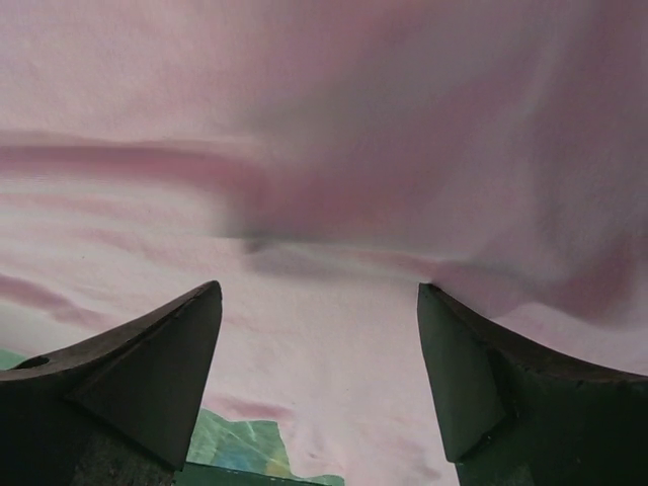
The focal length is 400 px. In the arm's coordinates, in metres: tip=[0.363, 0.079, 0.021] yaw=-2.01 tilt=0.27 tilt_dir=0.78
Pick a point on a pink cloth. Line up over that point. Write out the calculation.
Pink cloth: pixel (456, 144)
Where the gripper would land: (324, 271)
Gap right in the picture ≈ 0.037 m
Gap up in the picture ≈ 0.062 m
Picture right, in the arm's axes = (cos(yaw), sin(yaw)) = (cos(-2.01), sin(-2.01)) = (-0.425, -0.905)
Picture up, in the arm's axes = (-sin(yaw), cos(yaw)) = (0.905, -0.425)
Move = gap right * picture right + gap up * picture up = 0.037 * (-0.425, -0.905) + 0.062 * (0.905, -0.425) = (0.040, -0.060) m
Goal = tip + move = (0.363, 0.079) + (0.040, -0.060) = (0.403, 0.019) m
Length of the move = sqrt(0.040^2 + (-0.060)^2) = 0.072 m
Lined up before moving (within 0.02 m)? 0.072 >= 0.02, so no
